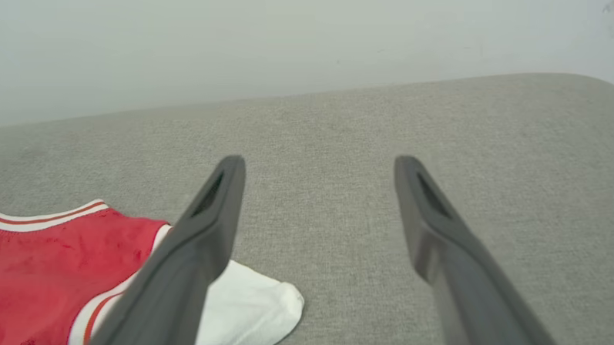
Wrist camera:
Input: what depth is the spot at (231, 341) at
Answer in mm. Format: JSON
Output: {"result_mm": 225}
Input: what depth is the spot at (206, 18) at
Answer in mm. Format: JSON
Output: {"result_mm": 577}
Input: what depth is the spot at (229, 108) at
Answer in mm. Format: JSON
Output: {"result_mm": 478}
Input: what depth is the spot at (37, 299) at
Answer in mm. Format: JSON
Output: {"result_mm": 254}
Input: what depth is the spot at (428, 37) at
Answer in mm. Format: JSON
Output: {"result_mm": 585}
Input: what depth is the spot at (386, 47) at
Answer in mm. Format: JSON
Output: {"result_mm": 597}
